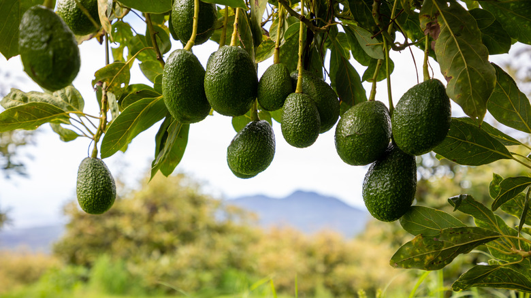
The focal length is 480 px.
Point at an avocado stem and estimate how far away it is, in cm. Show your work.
Location: (278, 36)
Endpoints: (276, 63), (282, 6)
Size in the image = √((282 − 276)² + (63 − 6)²) = 57 px
Real size ≈ 8.4 cm
Depth = focal length × real size / size in the image = 480 × 8.4 / 57 = 70.7 cm
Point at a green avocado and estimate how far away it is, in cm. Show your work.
Location: (47, 49)
Endpoints: (33, 7), (61, 88)
Size in the image = √((61 − 33)² + (88 − 7)²) = 86 px
Real size ≈ 8.9 cm
Depth = focal length × real size / size in the image = 480 × 8.9 / 86 = 49.7 cm
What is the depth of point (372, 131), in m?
0.635
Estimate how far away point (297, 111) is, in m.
0.645
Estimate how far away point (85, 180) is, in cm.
84.2
